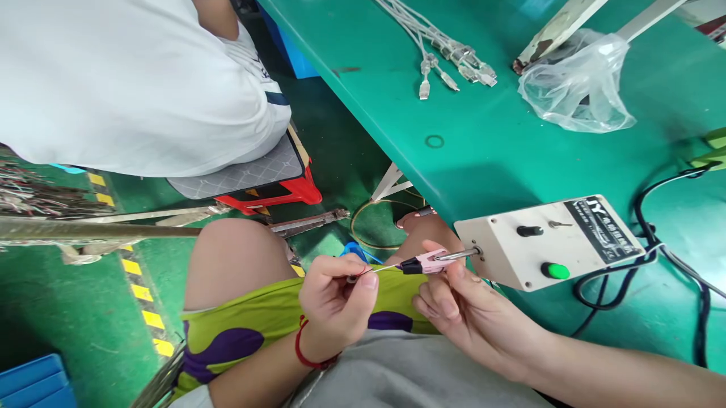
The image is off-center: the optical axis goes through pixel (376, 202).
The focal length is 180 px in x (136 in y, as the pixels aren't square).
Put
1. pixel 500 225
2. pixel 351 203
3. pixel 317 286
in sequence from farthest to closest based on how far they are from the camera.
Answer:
pixel 351 203, pixel 500 225, pixel 317 286

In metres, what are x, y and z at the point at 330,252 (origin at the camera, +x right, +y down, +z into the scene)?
(-0.247, 0.350, 0.940)

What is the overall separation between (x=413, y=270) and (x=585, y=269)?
6.57 inches

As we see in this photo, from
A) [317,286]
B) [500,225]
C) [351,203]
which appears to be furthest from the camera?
[351,203]

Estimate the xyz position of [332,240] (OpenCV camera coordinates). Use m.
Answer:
(-0.240, 0.272, 0.961)

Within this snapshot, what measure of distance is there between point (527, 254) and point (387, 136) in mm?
252

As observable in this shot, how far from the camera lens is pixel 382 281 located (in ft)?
1.338

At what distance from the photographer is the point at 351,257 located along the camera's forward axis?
174 millimetres

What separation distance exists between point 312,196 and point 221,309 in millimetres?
719

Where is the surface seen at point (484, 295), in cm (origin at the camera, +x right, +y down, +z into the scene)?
(10.1, 11.6, 16.6)

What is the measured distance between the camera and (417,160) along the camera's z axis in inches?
10.08

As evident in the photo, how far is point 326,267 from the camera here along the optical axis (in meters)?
0.149

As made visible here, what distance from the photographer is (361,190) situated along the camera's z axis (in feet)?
3.520

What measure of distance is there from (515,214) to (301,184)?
810 mm

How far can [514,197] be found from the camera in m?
0.261

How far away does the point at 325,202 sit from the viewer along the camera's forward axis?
42.12 inches

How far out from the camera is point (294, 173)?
51.7 cm

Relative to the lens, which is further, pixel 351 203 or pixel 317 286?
pixel 351 203

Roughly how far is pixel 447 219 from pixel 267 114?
467mm

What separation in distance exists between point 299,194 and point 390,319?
0.736m

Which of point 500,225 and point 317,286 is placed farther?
point 500,225

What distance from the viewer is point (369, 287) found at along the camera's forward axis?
6.00 inches
